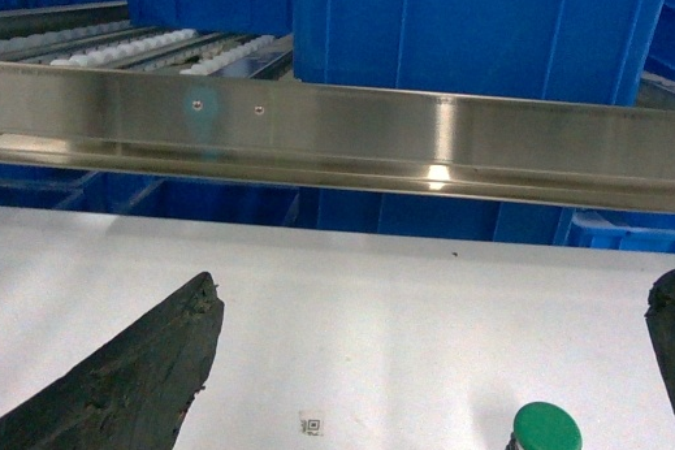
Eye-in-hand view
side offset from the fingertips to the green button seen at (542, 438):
Right 7.3cm.
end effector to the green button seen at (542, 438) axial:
9.4cm.
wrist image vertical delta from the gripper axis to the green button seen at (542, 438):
Down 19.4cm.
